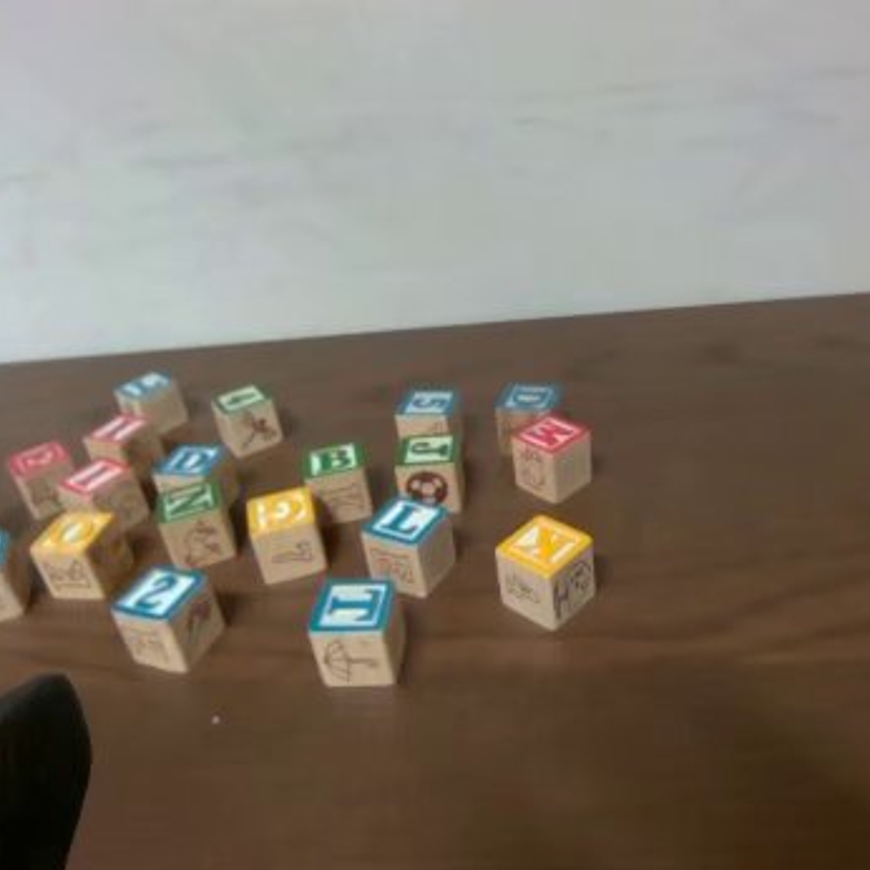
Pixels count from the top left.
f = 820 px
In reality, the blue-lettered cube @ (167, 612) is 1.7 inches wide.
